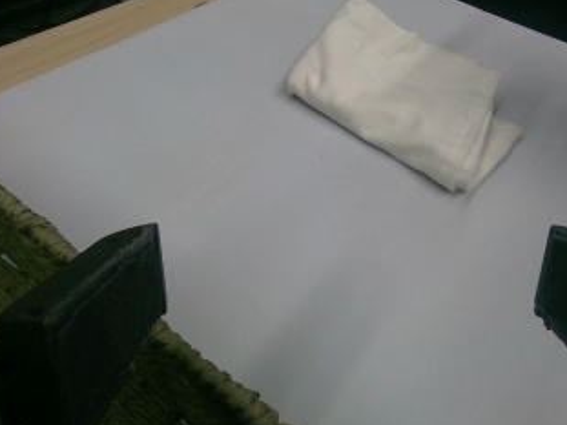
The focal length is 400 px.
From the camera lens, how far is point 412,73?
363 mm

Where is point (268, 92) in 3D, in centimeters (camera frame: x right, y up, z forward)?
(-1.3, 11.3, 37.3)

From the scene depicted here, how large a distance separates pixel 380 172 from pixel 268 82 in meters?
0.146

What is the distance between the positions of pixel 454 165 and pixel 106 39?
15.28 inches

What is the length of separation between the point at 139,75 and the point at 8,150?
127 mm

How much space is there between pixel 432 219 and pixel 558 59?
0.342 m

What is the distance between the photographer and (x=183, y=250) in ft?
0.864

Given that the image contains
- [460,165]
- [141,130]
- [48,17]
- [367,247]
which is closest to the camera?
[367,247]

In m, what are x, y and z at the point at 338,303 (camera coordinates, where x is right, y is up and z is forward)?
(0.035, -0.057, 0.246)

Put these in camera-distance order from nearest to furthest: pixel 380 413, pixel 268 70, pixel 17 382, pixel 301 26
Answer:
pixel 17 382
pixel 380 413
pixel 268 70
pixel 301 26

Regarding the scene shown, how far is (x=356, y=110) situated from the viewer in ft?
1.094

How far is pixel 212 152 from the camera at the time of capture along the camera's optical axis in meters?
0.321

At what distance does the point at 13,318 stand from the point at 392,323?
0.217 meters

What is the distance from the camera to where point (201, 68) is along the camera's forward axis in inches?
15.30

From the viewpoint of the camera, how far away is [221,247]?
267 mm

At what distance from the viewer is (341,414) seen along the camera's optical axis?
0.679 feet

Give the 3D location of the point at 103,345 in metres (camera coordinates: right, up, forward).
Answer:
(-0.030, -0.022, 0.068)

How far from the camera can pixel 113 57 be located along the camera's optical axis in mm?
390

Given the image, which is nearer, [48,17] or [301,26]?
[301,26]

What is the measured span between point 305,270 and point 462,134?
0.578 ft

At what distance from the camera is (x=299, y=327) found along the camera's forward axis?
235 mm

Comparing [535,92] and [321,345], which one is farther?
[535,92]

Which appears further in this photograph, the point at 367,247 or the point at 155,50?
the point at 155,50
